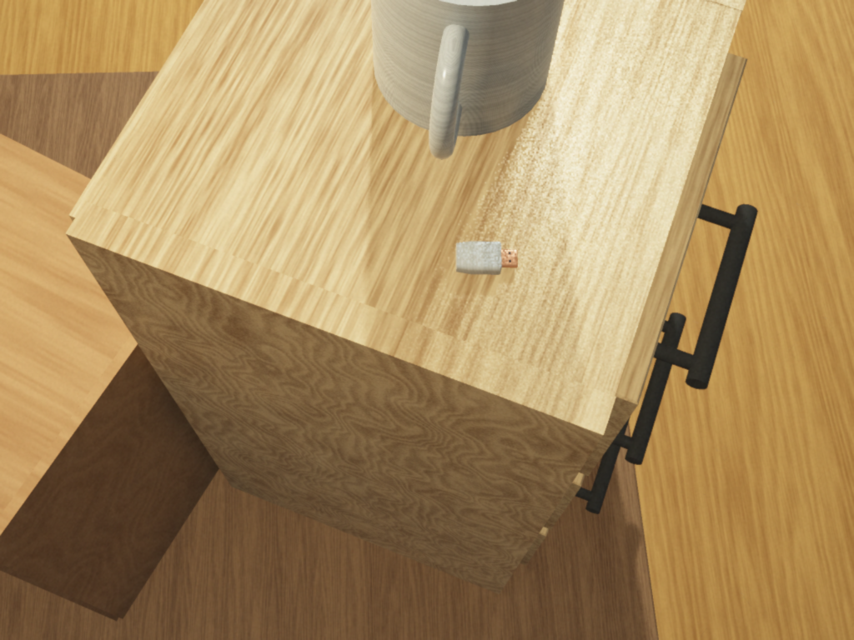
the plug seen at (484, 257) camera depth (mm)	395
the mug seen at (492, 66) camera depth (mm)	385
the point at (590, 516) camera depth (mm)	793
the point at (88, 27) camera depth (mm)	1787
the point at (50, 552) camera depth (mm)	573
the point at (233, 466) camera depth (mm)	713
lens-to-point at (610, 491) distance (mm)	802
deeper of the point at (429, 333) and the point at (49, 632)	point at (49, 632)
